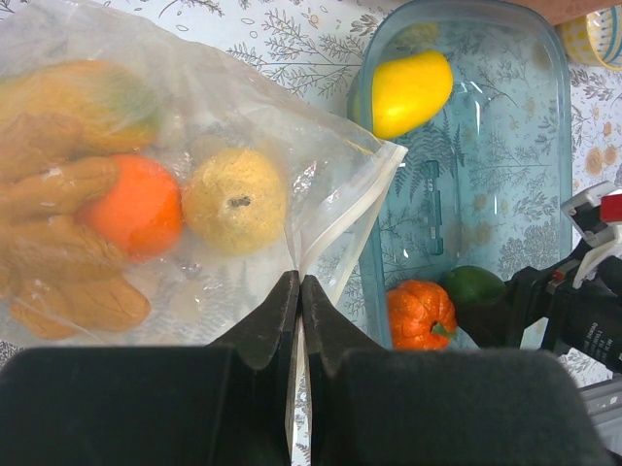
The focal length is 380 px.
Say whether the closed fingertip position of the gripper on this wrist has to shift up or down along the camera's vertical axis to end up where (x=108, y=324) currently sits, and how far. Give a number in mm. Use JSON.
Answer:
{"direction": "down", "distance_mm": 33}

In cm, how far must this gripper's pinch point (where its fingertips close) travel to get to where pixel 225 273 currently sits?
19.6

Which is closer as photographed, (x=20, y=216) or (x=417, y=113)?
(x=20, y=216)

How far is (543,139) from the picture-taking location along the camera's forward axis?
491mm

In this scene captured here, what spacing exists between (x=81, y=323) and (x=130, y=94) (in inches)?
5.76

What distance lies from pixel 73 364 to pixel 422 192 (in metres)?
0.41

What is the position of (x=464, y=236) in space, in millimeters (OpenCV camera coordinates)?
(189, 0, 448)

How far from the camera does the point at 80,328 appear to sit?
217mm

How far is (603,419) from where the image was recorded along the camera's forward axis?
62.3cm

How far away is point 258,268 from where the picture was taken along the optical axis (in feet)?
1.13

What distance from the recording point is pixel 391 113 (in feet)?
1.06

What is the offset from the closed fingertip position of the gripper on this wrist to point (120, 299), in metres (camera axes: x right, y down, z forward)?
(-0.104, 0.018, 0.068)

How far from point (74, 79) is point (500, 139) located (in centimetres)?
44.1

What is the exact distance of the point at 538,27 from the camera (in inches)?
13.68

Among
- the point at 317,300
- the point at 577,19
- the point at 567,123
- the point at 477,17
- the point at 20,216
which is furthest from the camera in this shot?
the point at 577,19

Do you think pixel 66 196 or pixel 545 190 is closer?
pixel 66 196

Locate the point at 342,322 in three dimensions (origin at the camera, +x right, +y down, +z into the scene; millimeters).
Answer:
(10, 21, 94)

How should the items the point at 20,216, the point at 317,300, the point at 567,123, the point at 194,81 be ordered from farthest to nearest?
the point at 567,123
the point at 194,81
the point at 20,216
the point at 317,300

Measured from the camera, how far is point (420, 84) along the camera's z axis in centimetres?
33.1

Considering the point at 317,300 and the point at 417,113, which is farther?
the point at 417,113

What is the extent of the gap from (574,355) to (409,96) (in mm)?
503

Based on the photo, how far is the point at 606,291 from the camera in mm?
297

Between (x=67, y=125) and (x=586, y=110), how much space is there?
0.62m

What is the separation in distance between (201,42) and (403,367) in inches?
13.17

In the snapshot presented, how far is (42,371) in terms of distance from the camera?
0.03 m

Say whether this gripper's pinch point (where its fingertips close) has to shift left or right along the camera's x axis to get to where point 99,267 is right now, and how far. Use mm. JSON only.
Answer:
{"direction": "left", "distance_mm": 113}

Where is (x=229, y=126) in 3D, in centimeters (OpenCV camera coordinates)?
(-5.4, -8.1, 28.1)
